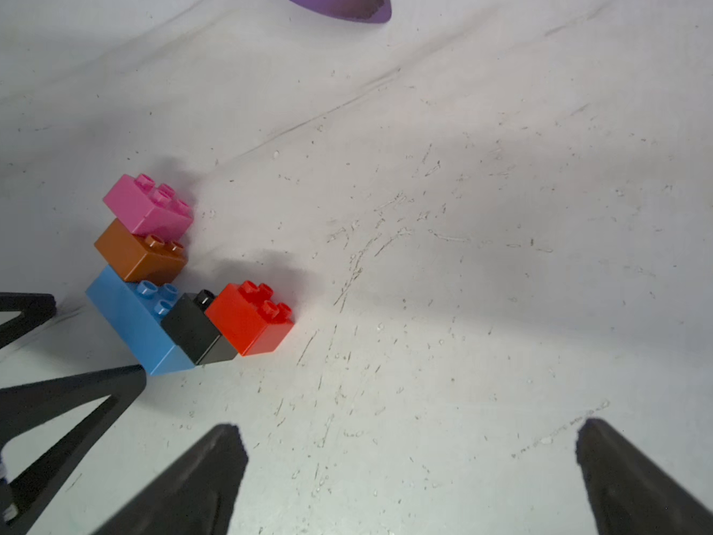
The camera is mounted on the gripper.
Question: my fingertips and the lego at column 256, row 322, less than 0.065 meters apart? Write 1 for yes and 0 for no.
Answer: 0

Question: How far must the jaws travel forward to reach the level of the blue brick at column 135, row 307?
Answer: Approximately 0.094 meters.

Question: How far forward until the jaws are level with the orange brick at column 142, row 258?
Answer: Approximately 0.109 meters.

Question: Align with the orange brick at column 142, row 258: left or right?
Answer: Left.

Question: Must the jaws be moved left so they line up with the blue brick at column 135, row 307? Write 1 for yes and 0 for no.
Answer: 1

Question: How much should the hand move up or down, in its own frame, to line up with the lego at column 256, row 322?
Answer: Down 0.029 meters.

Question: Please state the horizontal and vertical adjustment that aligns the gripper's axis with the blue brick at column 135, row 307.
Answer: Left 0.146 meters and down 0.030 meters.

